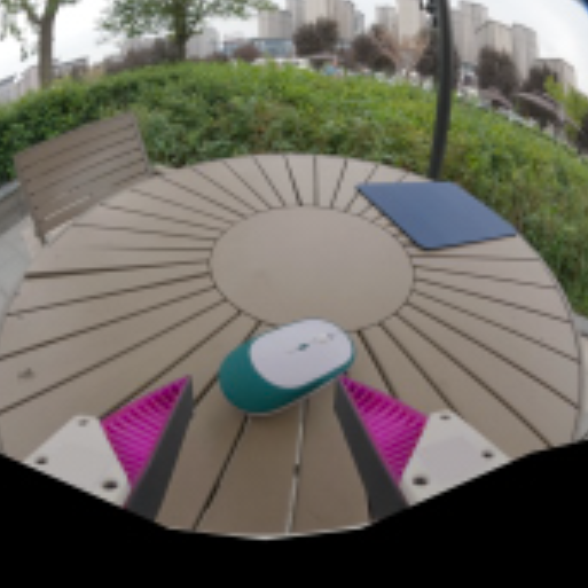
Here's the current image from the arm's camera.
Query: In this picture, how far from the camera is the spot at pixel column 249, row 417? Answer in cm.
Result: 20 centimeters, roughly.
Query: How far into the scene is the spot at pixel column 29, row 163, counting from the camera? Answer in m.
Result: Looks like 0.56 meters.
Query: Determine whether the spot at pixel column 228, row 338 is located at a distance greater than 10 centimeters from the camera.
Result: yep
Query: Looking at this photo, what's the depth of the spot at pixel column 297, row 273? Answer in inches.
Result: That's 12 inches.
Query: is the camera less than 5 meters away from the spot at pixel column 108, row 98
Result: yep
